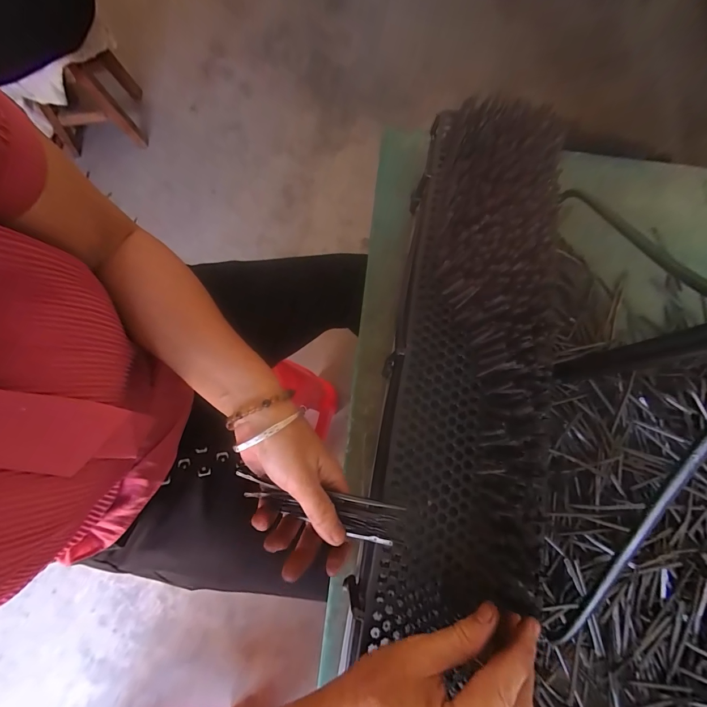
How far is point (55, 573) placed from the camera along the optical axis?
857 millimetres

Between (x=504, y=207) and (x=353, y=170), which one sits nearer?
(x=504, y=207)

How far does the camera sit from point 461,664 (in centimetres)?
20.4

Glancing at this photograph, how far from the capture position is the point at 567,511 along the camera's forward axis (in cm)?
33.9

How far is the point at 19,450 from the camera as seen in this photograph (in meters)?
0.186

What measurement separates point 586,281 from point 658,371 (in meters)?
0.141

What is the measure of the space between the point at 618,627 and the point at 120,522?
504 mm

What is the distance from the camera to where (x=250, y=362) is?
26.4 cm

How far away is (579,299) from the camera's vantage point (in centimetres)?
42.7

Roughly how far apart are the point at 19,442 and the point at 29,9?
1.261 meters

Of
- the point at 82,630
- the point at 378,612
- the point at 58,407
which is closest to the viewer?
the point at 58,407

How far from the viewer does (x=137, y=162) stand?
1226 millimetres

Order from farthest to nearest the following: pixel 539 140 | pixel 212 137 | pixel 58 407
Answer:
pixel 212 137, pixel 539 140, pixel 58 407

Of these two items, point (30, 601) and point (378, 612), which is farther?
point (30, 601)

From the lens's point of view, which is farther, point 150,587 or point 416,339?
point 150,587

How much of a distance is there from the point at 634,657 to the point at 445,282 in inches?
16.14

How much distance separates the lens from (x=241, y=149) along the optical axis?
110.4 centimetres

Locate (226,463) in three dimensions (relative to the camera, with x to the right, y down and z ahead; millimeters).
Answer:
(-150, 130, 384)

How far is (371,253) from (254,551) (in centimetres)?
39.0

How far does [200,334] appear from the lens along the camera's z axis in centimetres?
26.5

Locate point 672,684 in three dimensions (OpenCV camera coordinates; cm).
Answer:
(30.5, 31.6, 30.9)

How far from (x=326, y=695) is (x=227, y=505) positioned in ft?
0.715

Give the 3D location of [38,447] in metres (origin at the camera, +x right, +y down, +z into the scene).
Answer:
(-0.188, 0.056, 0.193)
